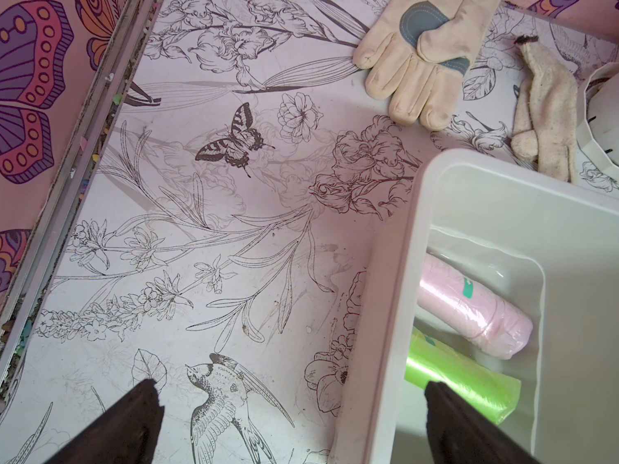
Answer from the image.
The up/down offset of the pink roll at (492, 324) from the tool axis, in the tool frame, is 0.101 metres down.
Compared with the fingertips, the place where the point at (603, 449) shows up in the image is lower.
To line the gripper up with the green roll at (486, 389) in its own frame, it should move 0.177 metres to the right and 0.140 metres down.
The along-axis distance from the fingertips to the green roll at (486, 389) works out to 0.107 metres.
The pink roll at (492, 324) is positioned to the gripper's right.
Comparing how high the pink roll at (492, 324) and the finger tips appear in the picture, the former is higher.
